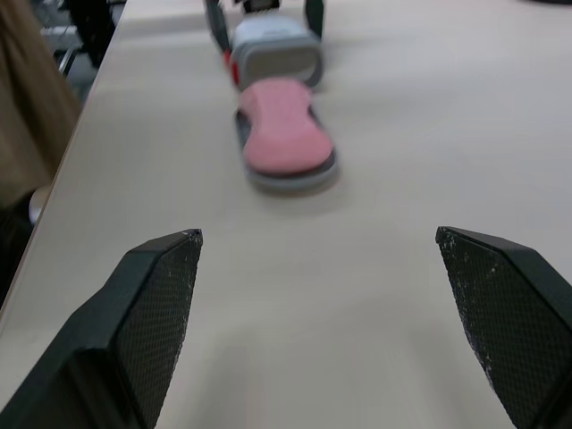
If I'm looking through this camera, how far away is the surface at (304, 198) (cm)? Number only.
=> 19.2
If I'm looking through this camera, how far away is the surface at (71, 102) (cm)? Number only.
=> 73.0
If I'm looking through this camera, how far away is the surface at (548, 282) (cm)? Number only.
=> 6.5
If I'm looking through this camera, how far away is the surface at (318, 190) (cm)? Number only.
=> 19.5
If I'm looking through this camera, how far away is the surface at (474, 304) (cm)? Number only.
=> 8.4
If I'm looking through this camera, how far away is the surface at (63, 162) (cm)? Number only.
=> 23.5
